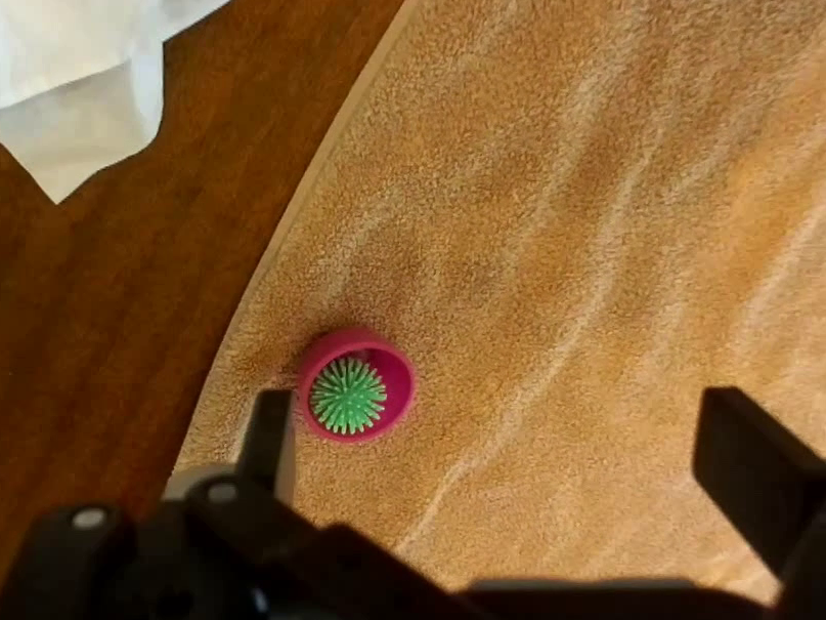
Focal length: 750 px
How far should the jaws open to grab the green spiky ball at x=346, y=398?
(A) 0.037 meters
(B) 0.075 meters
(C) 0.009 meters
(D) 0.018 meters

(A)

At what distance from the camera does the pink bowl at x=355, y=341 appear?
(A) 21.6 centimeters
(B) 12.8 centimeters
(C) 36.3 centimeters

(C)

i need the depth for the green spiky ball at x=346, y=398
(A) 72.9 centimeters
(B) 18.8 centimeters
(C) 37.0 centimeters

(C)

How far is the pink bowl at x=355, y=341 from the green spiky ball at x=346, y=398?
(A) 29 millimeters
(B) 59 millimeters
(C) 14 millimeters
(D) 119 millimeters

(A)

